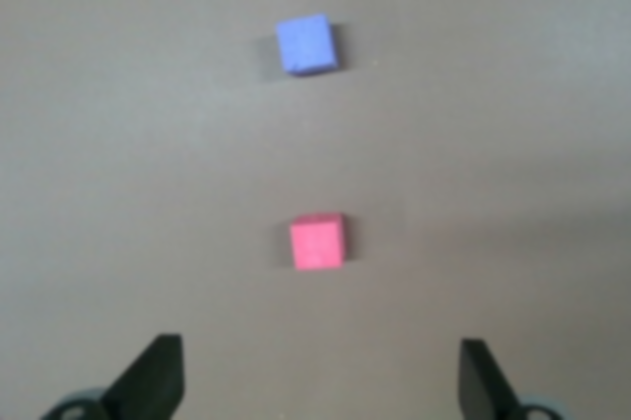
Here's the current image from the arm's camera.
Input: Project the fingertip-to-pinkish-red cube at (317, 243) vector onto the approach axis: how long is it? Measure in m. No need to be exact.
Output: Around 0.43 m to go.
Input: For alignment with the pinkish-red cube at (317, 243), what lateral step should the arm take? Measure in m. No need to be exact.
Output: 0.03 m to the left, more or less.
